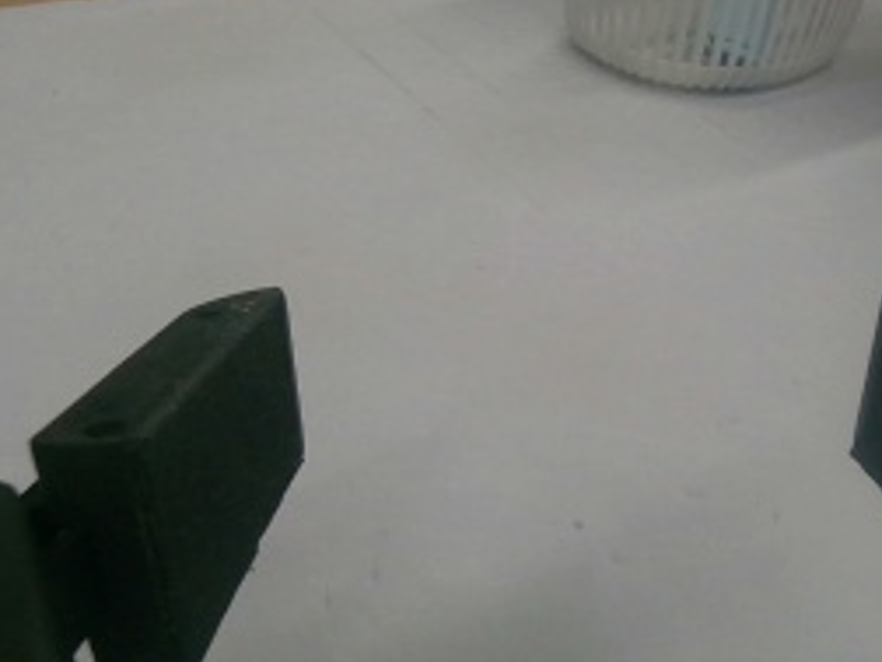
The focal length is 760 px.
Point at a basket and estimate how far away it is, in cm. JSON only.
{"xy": [719, 19], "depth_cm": 27.2}
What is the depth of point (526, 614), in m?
0.14
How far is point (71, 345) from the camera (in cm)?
17.8
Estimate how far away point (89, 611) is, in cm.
7.3
